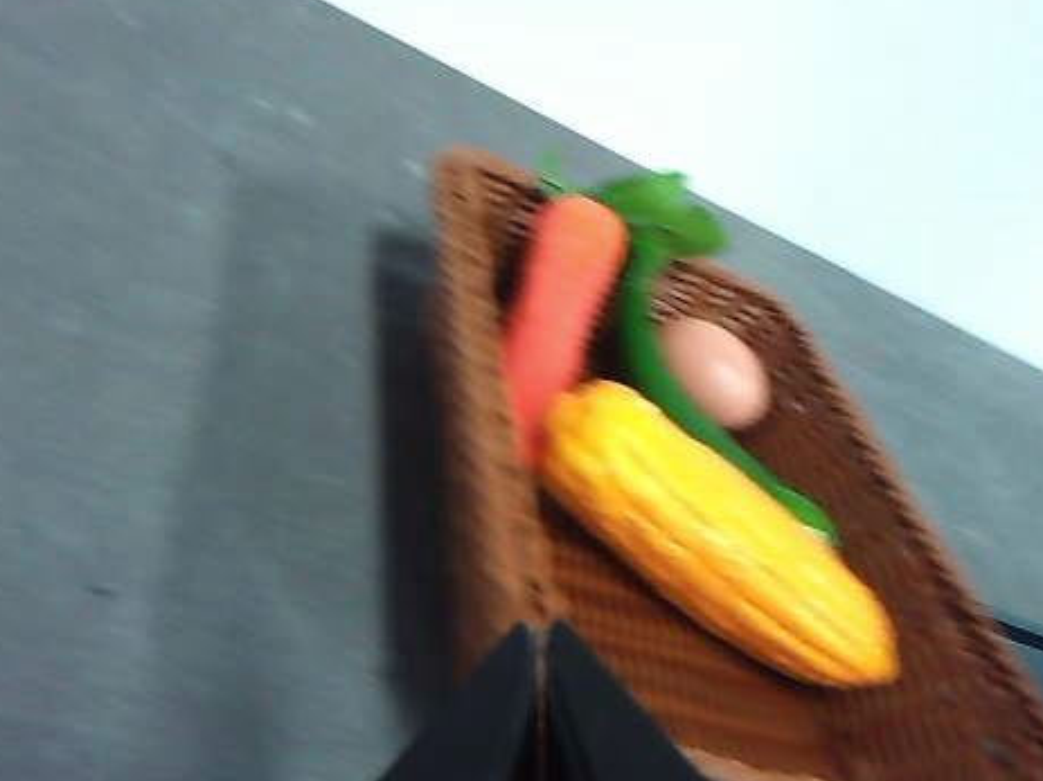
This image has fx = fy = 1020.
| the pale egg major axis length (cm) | 6 |
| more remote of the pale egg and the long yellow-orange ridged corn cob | pale egg |
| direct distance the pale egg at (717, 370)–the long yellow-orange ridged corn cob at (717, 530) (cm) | 13 |
